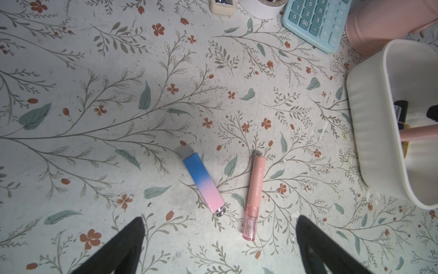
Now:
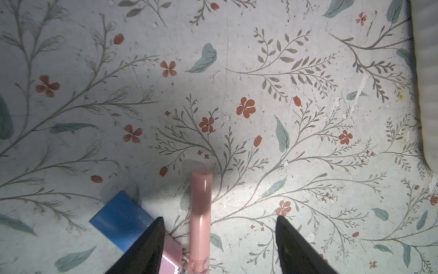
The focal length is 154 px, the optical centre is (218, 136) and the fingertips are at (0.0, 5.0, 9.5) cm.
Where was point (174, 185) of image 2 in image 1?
[223, 158]
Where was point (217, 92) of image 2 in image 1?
[253, 112]
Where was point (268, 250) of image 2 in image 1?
[271, 217]
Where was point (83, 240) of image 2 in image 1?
[164, 179]
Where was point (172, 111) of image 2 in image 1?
[229, 116]
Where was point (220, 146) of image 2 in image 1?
[251, 141]
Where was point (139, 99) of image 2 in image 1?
[214, 106]
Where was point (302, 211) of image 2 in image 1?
[293, 193]
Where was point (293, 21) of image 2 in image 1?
[292, 87]
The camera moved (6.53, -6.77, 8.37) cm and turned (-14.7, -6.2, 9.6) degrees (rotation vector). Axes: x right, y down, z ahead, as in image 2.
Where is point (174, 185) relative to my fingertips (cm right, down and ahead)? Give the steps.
In image 1: (223, 158)
Lens distortion: small
With the camera's turn undone = (223, 158) rotated by (14.7, 6.2, -9.6) degrees = (240, 116)
Disparity in y = 116 - 185 = -69 px
Pixels from centre = 116 - 136 = -20 px
Depth = (focal length * move down - pixels from centre * move ahead) / disparity = (154 * (-6.77) - (-20) * 8.37) / (-69) = (-1042.58 - (-167.4)) / (-69) = -875.18 / (-69) = 12.7 cm
Right of the camera ~ -3.6 cm
Down from the camera ~ 3.8 cm
Offset = (right, down, depth) - fingertips = (-3.6, 3.8, 12.7) - (0.0, 5.0, 9.5) = (-3.6, -1.2, 3.2) cm
Is that point where the fingertips would close? no
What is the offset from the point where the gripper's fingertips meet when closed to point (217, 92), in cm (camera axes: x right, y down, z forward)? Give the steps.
In image 1: (253, 112)
Lens distortion: small
With the camera's turn undone = (253, 112) rotated by (14.7, 6.2, -9.6) degrees = (266, 60)
Disparity in x = 266 - 217 = 49 px
Pixels from centre = 266 - 218 = 48 px
Depth = (focal length * move right - pixels from centre * move ahead) / disparity = (154 * 6.53 - 48 * 8.37) / 49 = (1005.62 - 401.76) / 49 = 603.86 / 49 = 12.3 cm
Right of the camera = (x - centre x) * depth / focal length = (217 - 218) * 12.3 / 154 = -0.1 cm
Down from the camera = (y - centre y) * depth / focal length = (92 - 136) * 12.3 / 154 = -3.5 cm
Offset = (right, down, depth) - fingertips = (-0.1, -3.5, 12.3) - (0.0, 5.0, 9.5) = (-0.1, -8.5, 2.8) cm
Is that point where the fingertips would close? no
